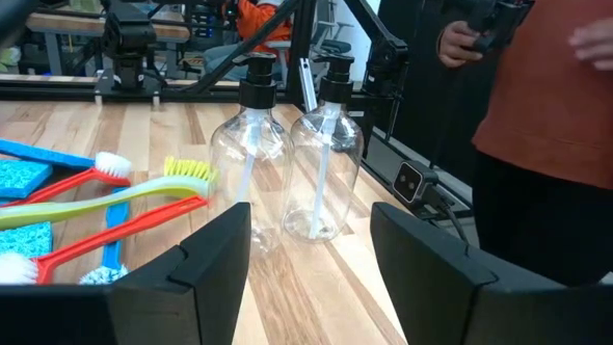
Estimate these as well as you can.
Question: Does the bottle at x=327, y=136 sit sideways between the blue handle at x=117, y=210 and the image's left edge?
Answer: no

Question: From the camera's view, which side of the red brush handle at x=172, y=210, left or right, is nearer to the gripper?
Answer: right

Question: Sweeping the blue handle at x=117, y=210 farther from the bottle at x=327, y=136: fingers go on which side of the blue handle at x=117, y=210, left or right, in the camera view?
Answer: right

Question: If the image is read out row by row starting from the top, is the red brush handle at x=172, y=210 reached before the bottle at x=327, y=136?
Answer: no

